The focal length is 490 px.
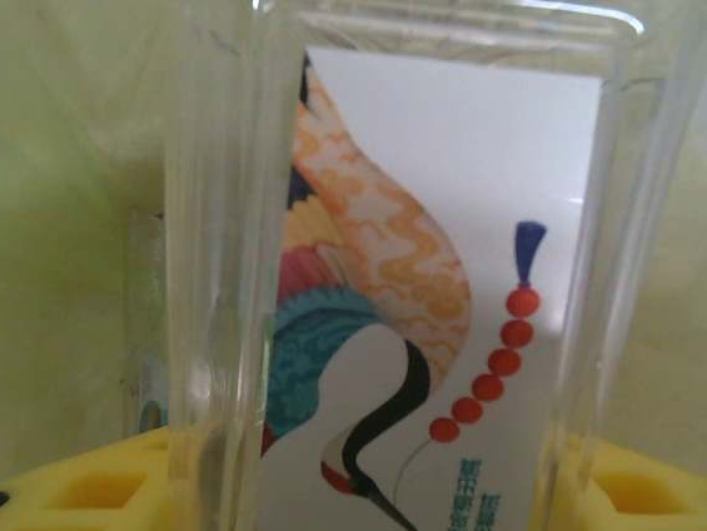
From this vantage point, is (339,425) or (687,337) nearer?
(339,425)

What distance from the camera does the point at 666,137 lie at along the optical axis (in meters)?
0.12

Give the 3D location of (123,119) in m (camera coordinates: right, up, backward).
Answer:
(-0.090, 0.057, -0.193)

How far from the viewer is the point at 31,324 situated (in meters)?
0.25

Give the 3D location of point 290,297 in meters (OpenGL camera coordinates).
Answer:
(-0.008, -0.004, -0.063)

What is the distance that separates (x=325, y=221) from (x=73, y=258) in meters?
0.24

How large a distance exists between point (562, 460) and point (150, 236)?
0.26m

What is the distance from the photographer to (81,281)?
0.28 meters

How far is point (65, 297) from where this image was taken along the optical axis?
27.2cm

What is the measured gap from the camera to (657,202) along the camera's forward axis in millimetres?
127

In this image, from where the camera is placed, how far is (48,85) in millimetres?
156

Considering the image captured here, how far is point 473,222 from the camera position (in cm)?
6.0

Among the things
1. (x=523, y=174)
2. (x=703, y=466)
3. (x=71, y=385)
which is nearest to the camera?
(x=523, y=174)

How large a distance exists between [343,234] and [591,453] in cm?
5.2

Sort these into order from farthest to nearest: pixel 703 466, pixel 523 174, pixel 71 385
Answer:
pixel 71 385, pixel 703 466, pixel 523 174

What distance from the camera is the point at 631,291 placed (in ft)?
0.47

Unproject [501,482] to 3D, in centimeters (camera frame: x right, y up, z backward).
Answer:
(1.9, -2.8, -6.4)

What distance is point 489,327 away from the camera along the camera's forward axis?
6.2cm

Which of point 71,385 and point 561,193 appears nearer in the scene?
point 561,193

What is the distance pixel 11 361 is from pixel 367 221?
0.26 meters

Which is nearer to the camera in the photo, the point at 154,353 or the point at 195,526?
the point at 195,526

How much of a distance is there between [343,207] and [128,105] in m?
0.16

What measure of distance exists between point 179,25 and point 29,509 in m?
0.14
